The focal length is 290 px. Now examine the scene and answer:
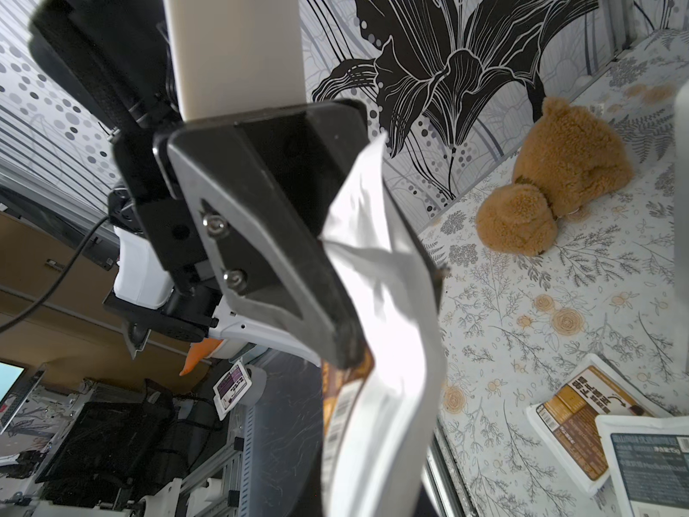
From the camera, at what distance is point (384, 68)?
1.846 ft

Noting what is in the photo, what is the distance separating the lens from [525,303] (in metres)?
0.455

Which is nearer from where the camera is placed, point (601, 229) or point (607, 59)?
point (601, 229)

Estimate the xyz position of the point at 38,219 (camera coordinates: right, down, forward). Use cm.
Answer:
(-57.3, -6.9, 57.8)

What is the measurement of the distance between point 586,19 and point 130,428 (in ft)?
10.283

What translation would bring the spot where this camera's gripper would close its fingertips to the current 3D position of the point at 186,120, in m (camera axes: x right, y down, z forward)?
(-0.064, -0.098, 0.014)

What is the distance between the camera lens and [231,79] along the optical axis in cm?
10.8

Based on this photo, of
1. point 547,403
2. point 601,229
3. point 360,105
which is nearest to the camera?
point 360,105

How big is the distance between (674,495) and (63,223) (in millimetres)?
959

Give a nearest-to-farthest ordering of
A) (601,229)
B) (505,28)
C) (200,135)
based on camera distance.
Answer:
(200,135) < (601,229) < (505,28)

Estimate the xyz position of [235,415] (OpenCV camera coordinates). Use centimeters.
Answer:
(-32.3, 44.0, 88.8)

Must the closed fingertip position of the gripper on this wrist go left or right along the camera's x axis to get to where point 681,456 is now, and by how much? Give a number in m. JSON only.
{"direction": "right", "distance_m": 0.315}

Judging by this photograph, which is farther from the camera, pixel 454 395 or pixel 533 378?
pixel 454 395

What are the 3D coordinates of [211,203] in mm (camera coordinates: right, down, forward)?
(-40, -16, 91)

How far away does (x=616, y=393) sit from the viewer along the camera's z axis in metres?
0.320

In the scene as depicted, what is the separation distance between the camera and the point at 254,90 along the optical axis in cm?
11.4

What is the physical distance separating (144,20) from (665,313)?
54.9 centimetres

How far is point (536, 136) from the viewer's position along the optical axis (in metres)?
0.440

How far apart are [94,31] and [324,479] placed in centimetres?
18.6

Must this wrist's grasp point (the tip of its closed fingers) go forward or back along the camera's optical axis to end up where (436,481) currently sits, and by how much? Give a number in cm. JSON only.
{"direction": "back", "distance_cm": 3.2}

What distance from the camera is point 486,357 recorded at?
0.457 m

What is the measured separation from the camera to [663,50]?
494 mm

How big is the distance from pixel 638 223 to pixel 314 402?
679 mm

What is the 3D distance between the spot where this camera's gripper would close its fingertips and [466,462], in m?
0.421

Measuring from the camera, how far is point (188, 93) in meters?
0.105

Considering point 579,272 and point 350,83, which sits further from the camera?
point 350,83

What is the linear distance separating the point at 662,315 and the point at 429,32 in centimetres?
56.0
